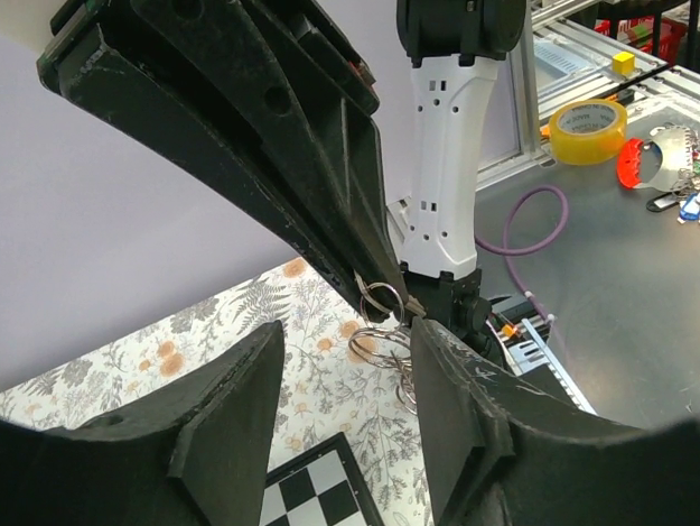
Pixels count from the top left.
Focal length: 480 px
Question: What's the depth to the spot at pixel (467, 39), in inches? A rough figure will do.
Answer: about 15 in

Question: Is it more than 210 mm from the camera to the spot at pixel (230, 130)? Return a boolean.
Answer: false

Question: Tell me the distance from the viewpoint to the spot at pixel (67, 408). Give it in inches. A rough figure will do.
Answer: about 29 in

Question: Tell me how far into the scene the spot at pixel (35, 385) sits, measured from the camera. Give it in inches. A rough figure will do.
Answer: about 32 in

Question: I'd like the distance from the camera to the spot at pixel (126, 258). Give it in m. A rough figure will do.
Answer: about 0.74 m

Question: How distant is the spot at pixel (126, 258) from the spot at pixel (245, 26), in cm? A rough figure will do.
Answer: about 70 cm

